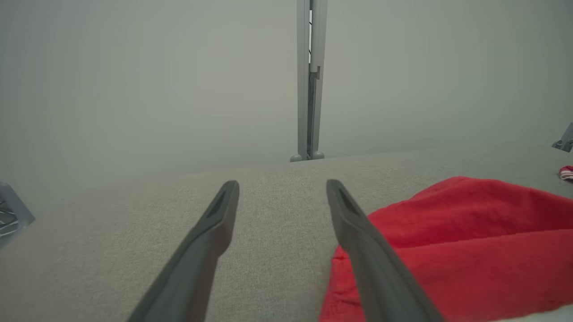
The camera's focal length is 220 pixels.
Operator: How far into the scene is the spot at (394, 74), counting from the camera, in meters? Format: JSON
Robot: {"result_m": 0.638}
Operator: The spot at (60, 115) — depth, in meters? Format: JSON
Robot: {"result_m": 0.571}
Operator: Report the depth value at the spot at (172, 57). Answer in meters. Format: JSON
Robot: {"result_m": 0.543}
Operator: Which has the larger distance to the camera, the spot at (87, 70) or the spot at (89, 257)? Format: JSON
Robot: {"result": "spot at (87, 70)"}
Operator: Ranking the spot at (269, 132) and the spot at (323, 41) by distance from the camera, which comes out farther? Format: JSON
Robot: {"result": "spot at (269, 132)"}
